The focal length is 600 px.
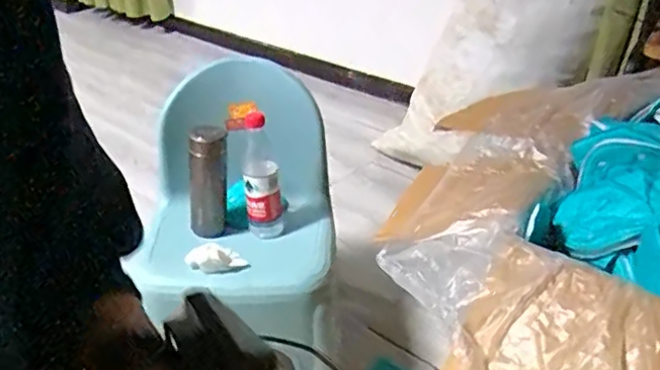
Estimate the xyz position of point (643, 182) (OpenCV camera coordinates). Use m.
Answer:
(0.384, -0.003, 0.737)

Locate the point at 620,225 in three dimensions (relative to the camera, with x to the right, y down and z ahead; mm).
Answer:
(337, 48, 698)

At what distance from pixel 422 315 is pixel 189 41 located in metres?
1.549

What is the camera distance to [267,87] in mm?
1150

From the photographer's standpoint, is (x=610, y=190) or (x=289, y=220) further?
(x=289, y=220)

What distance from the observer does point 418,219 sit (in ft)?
2.454

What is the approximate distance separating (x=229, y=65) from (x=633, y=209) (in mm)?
789

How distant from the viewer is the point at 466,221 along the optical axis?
27.01 inches

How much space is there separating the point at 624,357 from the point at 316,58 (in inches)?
71.86

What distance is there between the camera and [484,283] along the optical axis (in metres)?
0.607

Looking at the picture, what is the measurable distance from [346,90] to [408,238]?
1349 mm

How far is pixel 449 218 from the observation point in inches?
28.22

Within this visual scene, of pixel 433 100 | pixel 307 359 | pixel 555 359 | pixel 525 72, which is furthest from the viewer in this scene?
pixel 433 100

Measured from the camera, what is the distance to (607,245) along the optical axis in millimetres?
707

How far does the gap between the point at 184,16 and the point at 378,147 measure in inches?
44.31

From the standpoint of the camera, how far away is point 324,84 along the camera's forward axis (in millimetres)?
2108

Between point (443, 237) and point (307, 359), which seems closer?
point (443, 237)

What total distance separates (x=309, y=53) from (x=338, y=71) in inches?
8.50

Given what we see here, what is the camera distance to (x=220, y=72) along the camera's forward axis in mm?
1208

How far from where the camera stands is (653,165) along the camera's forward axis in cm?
74.5

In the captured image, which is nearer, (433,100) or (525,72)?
(525,72)

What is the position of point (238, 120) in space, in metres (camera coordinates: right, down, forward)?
(-0.159, -0.112, 1.044)

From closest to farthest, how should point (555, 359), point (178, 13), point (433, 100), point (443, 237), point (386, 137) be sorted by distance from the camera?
point (555, 359) → point (443, 237) → point (433, 100) → point (386, 137) → point (178, 13)
